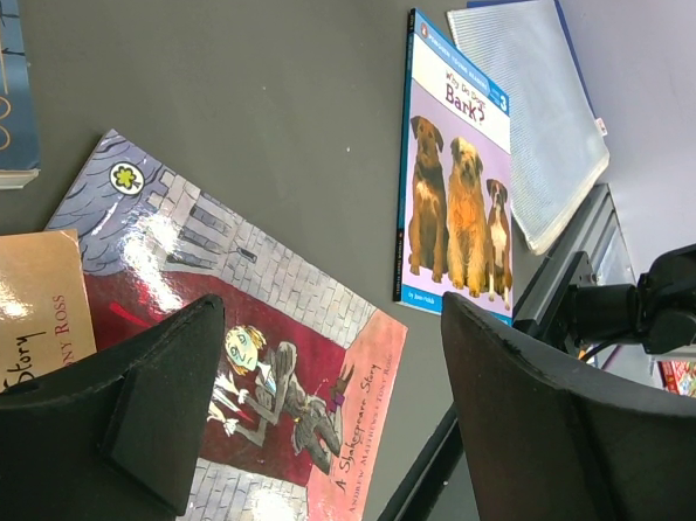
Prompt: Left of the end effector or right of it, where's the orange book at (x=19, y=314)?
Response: Left.

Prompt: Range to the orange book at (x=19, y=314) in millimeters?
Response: About 137mm.

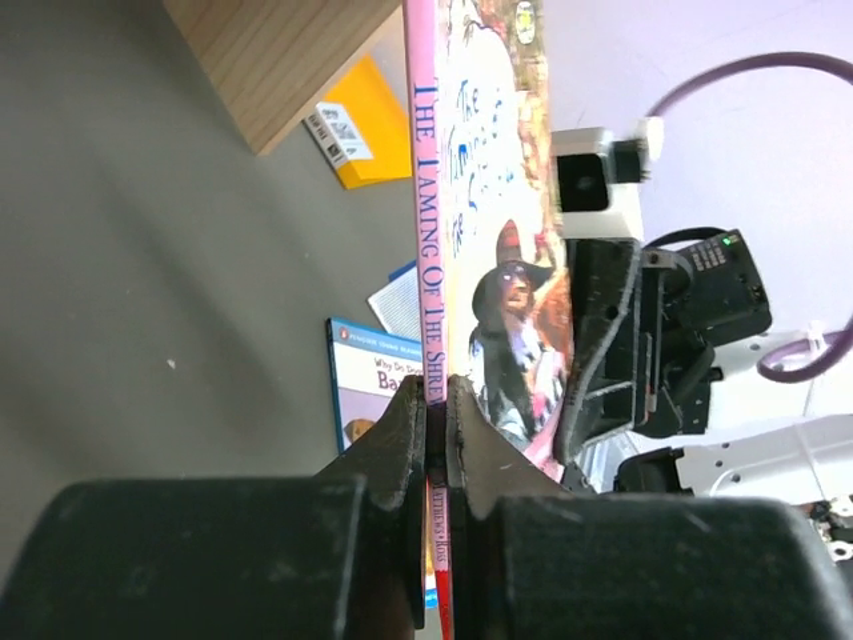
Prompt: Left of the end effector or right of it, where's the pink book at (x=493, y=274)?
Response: Right.

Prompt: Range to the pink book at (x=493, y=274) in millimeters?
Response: About 175mm.

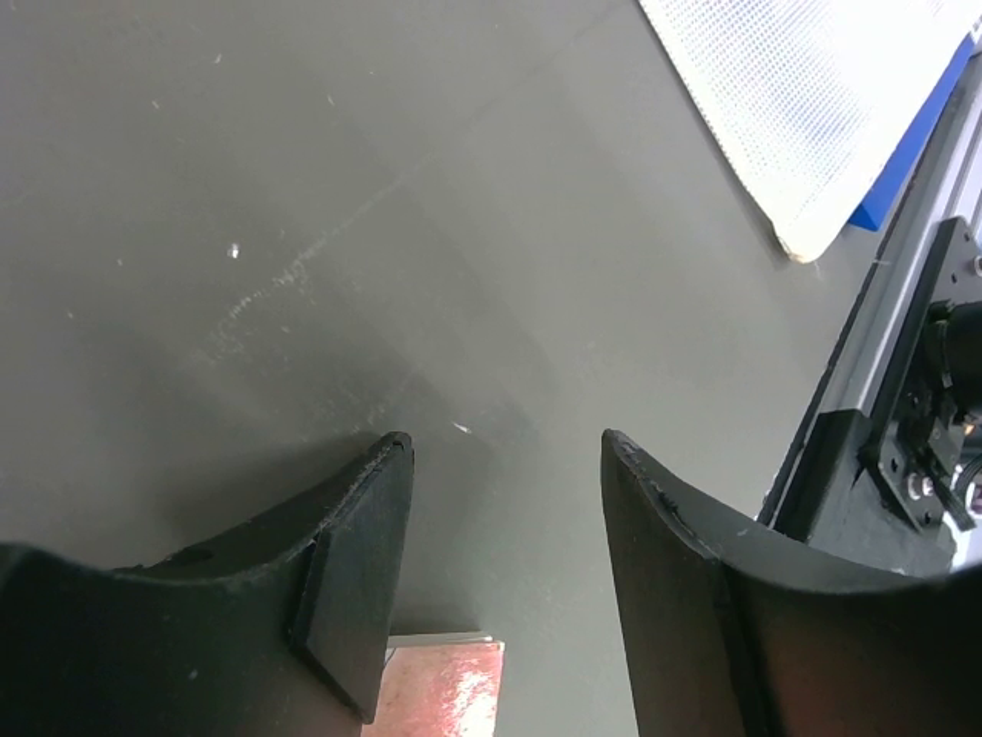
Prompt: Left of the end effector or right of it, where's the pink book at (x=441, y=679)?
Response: Left.

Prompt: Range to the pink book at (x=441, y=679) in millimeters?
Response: About 144mm.

